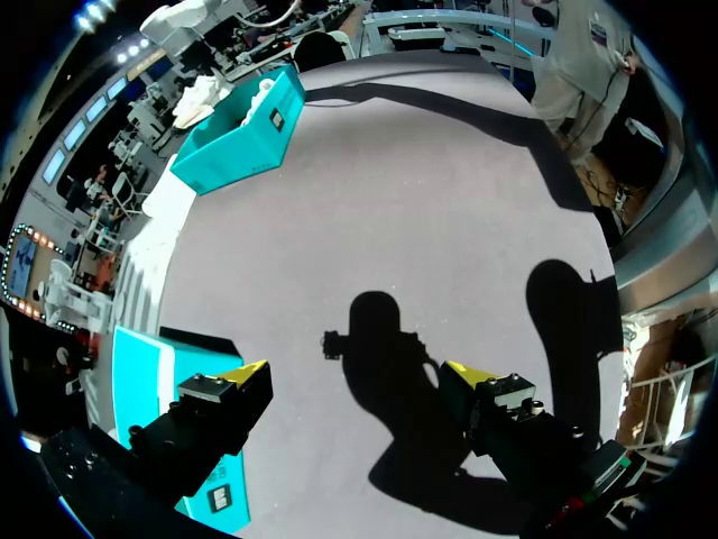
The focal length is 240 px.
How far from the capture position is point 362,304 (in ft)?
1.069

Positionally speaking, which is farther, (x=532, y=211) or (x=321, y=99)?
(x=321, y=99)

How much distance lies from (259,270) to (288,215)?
0.115 m

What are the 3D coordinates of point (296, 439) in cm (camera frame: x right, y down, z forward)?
(-8.8, 24.2, 28.0)

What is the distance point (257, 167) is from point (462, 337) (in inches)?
21.04

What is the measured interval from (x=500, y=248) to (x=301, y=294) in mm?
307

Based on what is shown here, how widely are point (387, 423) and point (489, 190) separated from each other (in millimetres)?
383

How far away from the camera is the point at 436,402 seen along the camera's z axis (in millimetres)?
256

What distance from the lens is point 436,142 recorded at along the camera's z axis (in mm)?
392

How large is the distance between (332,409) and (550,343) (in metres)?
0.313

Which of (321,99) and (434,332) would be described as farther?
(321,99)

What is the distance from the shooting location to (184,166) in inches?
17.05

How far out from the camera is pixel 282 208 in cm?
43.2

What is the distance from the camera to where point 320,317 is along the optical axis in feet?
1.103

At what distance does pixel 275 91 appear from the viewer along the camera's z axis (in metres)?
0.429

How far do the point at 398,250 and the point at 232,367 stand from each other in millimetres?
313

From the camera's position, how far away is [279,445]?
0.282 meters

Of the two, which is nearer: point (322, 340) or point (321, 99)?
point (322, 340)

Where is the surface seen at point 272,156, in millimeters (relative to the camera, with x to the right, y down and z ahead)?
(-186, -260, 454)

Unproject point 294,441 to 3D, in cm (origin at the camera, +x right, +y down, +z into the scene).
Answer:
(-9.2, 24.7, 28.0)

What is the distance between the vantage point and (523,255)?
28.3cm

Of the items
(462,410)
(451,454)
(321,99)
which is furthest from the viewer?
(321,99)

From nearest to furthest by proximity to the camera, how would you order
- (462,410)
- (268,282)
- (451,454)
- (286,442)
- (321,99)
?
1. (462,410)
2. (451,454)
3. (286,442)
4. (268,282)
5. (321,99)
